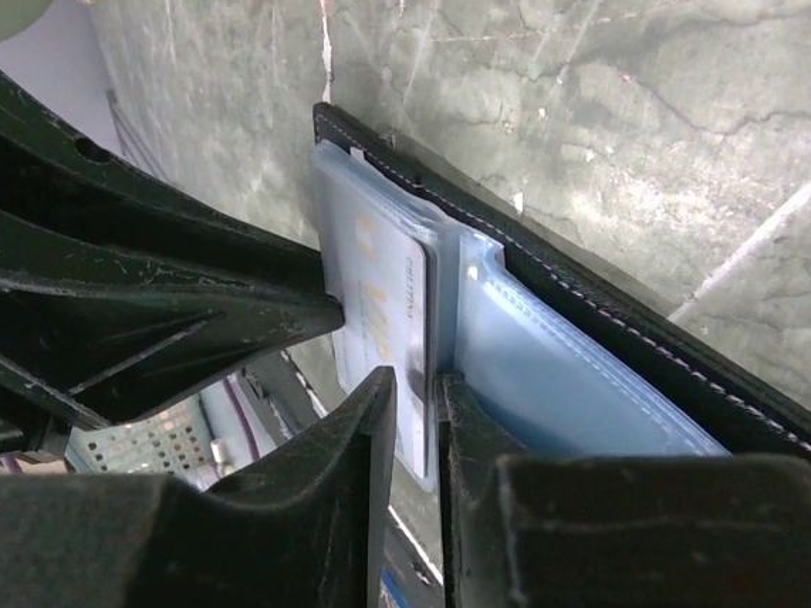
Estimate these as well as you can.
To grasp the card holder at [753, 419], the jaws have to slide right.
